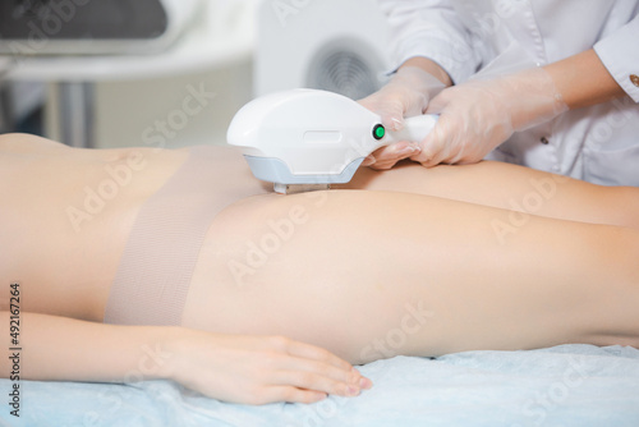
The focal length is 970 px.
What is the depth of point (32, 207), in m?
1.01
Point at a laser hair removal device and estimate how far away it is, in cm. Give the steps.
Location: (312, 138)
Endpoints: (228, 141), (430, 131)
Size in pixels = √((430 - 228)² + (141 - 131)²) = 202 px
True size ≈ 20.3 cm
Depth = focal length · true size / size in pixels = 970 · 20.3 / 202 = 97.5 cm
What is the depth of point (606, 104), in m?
1.18
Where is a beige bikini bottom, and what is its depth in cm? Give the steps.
Location: (174, 237)
Endpoints: (122, 324), (229, 147)
Size in pixels = √((229 - 122)² + (324 - 147)²) = 207 px
True size ≈ 20.6 cm
Depth = focal length · true size / size in pixels = 970 · 20.6 / 207 = 96.5 cm
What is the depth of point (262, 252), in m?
0.94
